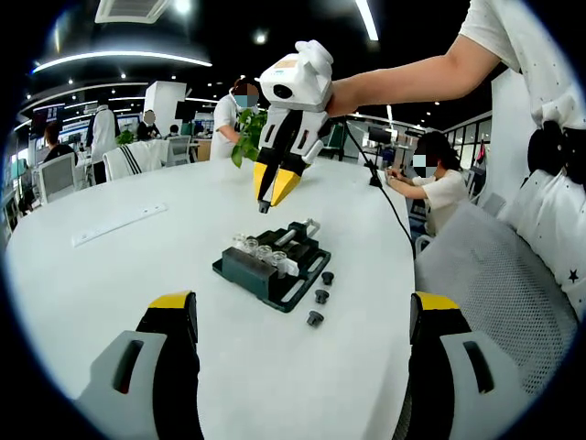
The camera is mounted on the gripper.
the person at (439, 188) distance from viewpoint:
0.790 m
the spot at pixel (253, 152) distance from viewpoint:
0.671 m
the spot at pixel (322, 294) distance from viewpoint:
0.238 m
